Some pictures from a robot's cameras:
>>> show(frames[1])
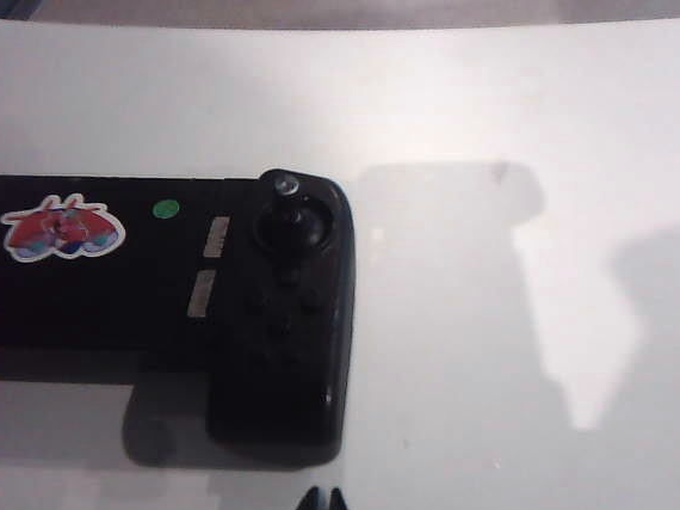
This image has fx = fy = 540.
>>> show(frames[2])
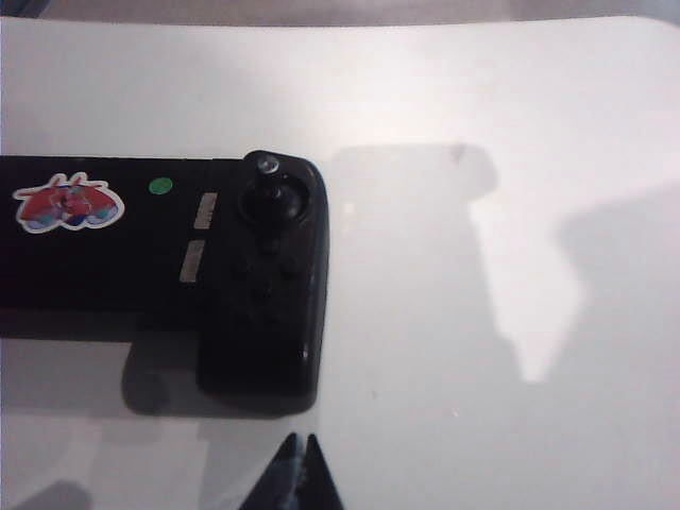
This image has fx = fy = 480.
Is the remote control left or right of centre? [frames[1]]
Left
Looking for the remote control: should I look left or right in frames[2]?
Left
